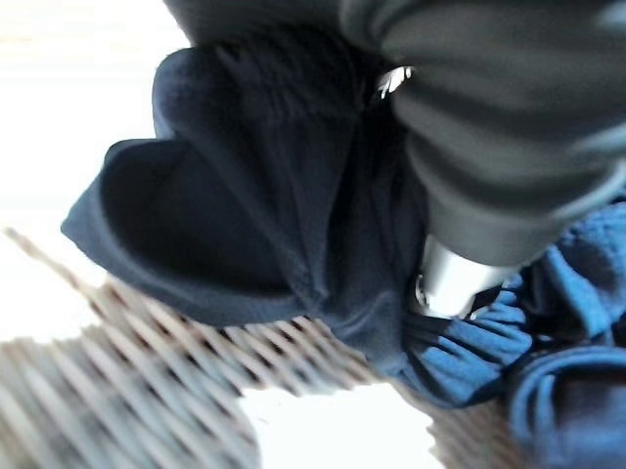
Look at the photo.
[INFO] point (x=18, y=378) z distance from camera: 3.1 inches
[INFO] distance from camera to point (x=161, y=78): 2.7 inches
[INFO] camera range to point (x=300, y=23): 2.4 inches
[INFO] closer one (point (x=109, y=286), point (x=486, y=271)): point (x=486, y=271)
